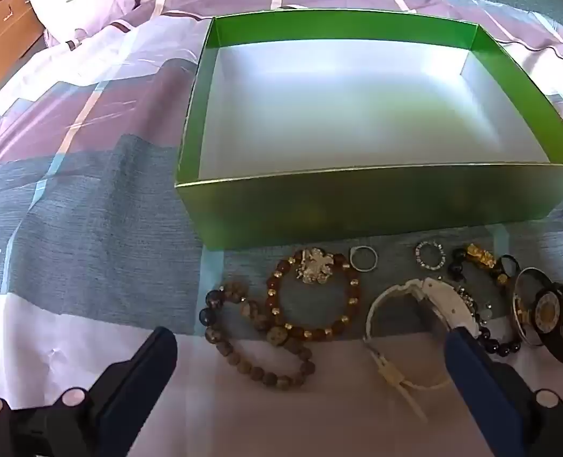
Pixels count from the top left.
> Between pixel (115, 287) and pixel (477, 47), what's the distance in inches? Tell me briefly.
I get 15.6 in.
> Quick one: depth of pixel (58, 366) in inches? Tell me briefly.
Depth: 6.8 in.
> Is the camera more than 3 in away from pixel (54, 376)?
yes
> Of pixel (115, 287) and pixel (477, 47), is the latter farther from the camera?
yes
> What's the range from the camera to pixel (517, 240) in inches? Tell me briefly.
The depth is 8.0 in.
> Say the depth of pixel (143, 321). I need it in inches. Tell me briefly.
Roughly 7.5 in.
